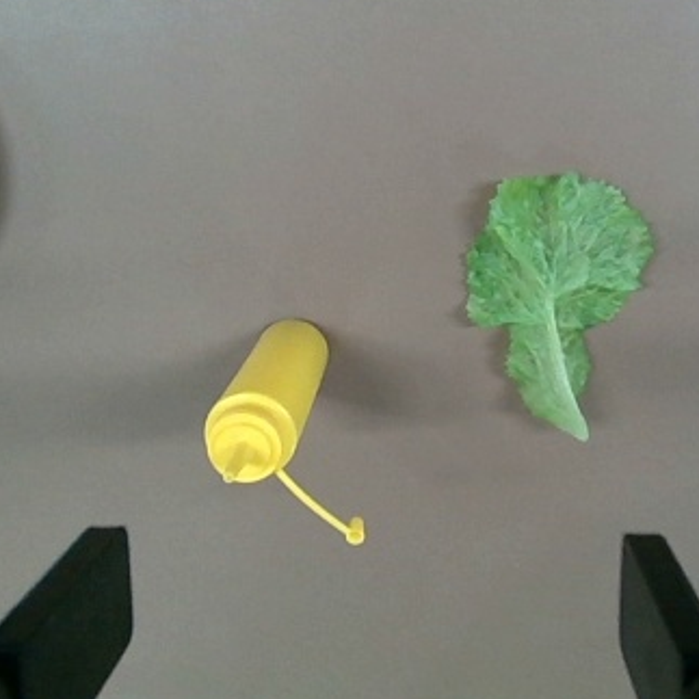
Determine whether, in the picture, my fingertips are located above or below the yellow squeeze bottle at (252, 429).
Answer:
below
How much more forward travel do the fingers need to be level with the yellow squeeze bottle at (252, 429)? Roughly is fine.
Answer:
approximately 25 cm
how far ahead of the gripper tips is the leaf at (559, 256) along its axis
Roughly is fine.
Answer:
approximately 37 cm
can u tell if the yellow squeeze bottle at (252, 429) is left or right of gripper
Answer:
left
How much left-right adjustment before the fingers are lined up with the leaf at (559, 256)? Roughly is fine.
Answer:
right 9 cm
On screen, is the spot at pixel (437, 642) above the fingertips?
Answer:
no
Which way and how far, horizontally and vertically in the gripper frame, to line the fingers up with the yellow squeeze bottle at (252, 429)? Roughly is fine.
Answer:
left 8 cm; down 6 cm
